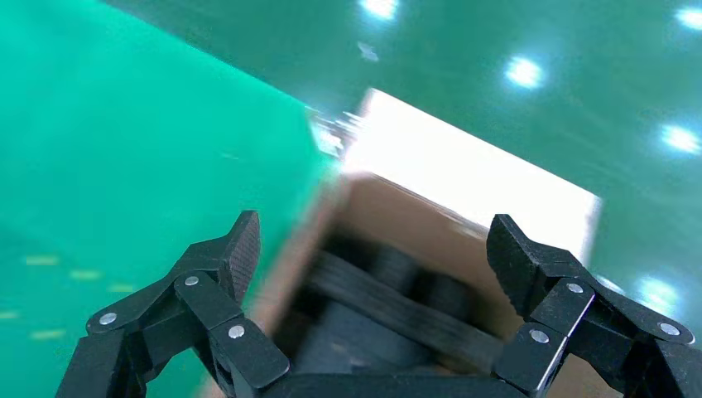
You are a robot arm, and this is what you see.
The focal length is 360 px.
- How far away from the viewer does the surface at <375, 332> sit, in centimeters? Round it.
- 51 centimeters
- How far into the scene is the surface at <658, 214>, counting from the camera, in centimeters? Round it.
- 57 centimeters
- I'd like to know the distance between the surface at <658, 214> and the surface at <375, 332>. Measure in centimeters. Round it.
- 49 centimeters
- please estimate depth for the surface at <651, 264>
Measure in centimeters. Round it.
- 55 centimeters
